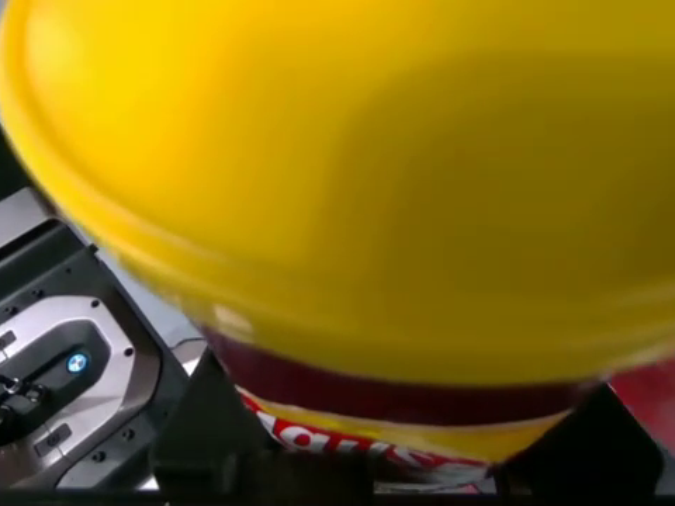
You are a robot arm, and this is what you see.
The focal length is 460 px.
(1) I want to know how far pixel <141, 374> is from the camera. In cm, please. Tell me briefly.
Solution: From where the picture was taken, pixel <141, 374> is about 39.2cm away.
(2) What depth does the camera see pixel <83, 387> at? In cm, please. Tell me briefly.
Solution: The camera sees pixel <83, 387> at a depth of 39.3cm.
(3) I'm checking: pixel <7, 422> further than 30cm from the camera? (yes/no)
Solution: Yes.
